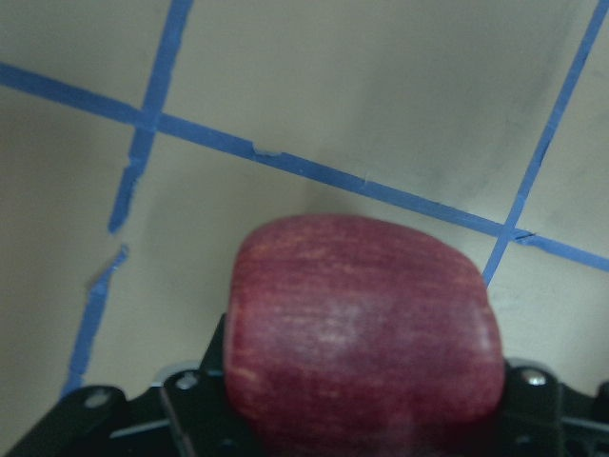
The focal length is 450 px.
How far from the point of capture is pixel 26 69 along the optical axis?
0.201m

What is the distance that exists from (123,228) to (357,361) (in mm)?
168

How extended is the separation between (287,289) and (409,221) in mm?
177

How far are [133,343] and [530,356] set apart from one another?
29.4 cm

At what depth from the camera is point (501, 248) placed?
31.2 centimetres

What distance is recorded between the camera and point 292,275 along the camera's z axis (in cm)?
12.4

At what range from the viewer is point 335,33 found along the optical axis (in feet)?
0.778

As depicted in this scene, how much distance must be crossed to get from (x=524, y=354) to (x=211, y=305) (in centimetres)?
24.8

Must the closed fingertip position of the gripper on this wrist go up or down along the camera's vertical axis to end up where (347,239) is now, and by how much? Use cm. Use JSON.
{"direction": "up", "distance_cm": 3.5}

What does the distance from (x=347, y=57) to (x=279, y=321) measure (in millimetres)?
176

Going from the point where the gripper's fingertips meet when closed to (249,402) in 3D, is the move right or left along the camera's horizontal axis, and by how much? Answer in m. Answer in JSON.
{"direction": "left", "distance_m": 0.026}

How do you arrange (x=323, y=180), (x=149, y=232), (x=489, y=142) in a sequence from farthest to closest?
(x=489, y=142), (x=323, y=180), (x=149, y=232)

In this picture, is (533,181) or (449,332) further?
(533,181)

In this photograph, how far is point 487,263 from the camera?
12.28 inches

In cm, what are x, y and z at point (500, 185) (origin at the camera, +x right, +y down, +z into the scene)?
(12.6, -2.8, 29.6)

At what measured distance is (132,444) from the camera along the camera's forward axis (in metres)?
0.088

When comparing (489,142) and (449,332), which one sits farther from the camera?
(489,142)

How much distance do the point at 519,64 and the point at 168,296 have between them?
0.252m

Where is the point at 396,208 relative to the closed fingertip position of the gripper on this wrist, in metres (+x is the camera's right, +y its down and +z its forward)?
(0.041, -0.050, 0.119)

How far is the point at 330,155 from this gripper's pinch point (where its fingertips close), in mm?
125

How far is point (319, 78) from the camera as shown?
24.1 centimetres

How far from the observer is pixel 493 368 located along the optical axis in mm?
111

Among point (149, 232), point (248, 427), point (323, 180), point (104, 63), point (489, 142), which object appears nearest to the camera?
point (248, 427)

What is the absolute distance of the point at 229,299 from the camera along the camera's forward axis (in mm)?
130

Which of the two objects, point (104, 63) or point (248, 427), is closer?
point (248, 427)

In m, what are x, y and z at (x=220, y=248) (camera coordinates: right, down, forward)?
(-0.052, 0.012, 0.252)

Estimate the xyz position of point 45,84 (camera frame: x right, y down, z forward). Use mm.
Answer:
(-123, -66, 205)
